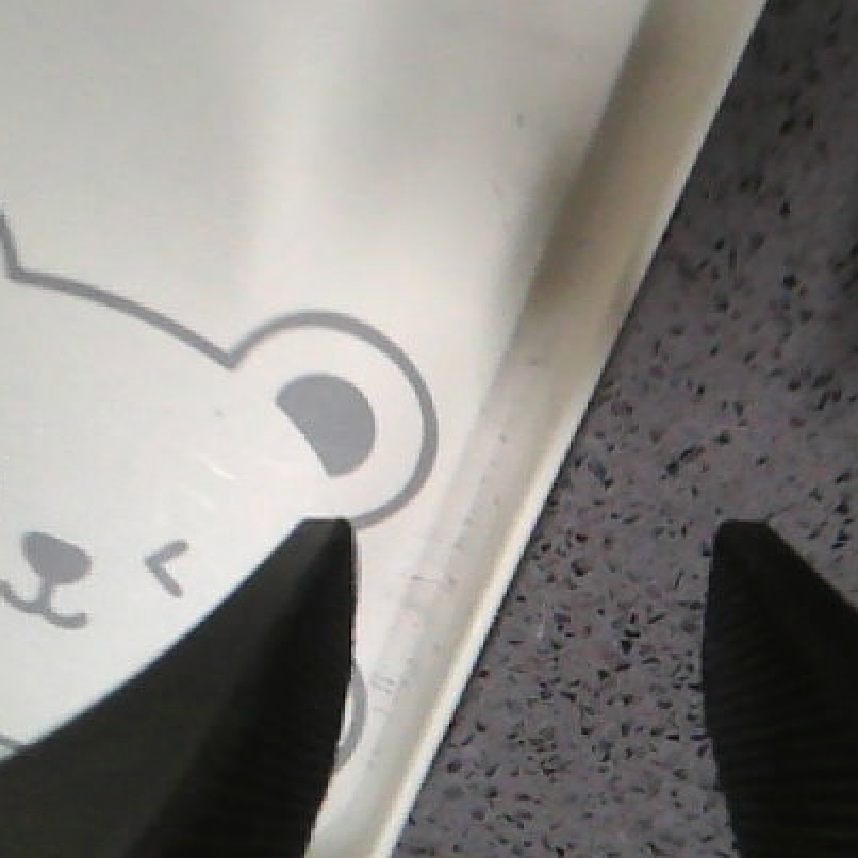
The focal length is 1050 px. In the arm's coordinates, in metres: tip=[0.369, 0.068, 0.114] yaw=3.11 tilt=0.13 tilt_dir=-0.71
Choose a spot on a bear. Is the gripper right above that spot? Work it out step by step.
Bear: at (79, 469)
Where the gripper would land: (553, 469)
Gap right in the picture ≈ -0.074 m
Gap up in the picture ≈ -0.006 m
Picture right, in the arm's axes = (cos(yaw), sin(yaw)) = (cos(3.11), sin(3.11)) = (-1.000, 0.032)
Picture up, in the arm's axes = (-sin(yaw), cos(yaw)) = (-0.032, -1.000)
Move = gap right × picture right + gap up × picture up = -0.074 × (-1.000, 0.032) + (-0.006) × (-0.032, -1.000) = (0.074, 0.004) m
Goal = tip + move = (0.369, 0.068) + (0.074, 0.004) = (0.443, 0.072) m
Distance to move = √(0.074² + 0.004²) = 0.074 m
Lined up (within 0.02 m)? 0.074 ≥ 0.02, so no
